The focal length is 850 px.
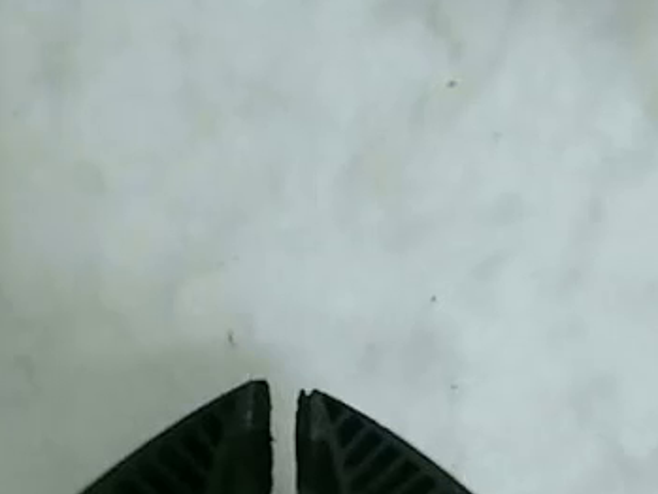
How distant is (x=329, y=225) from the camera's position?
12.9 centimetres

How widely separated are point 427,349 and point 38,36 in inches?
3.01

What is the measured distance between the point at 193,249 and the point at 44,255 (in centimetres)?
2.2

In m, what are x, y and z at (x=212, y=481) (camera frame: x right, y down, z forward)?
(-0.015, 0.029, 0.104)

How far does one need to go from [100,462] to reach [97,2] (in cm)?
7.0

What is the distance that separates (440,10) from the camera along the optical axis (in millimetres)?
134

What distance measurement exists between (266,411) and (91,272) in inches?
1.35

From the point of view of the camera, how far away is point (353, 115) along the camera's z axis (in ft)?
0.431

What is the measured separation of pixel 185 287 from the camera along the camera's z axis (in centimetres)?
12.8

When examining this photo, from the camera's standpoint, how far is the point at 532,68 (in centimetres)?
13.2

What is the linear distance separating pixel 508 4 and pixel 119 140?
0.206 ft

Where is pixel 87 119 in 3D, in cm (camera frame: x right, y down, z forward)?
(-3.7, -1.9, 13.2)

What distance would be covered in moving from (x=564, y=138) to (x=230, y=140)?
5.1cm

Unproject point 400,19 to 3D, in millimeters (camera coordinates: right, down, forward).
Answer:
(11, -35, 134)

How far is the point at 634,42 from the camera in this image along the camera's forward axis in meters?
0.132

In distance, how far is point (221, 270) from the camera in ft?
0.419

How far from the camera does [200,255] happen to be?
0.128 metres

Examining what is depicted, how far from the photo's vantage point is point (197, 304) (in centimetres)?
12.7
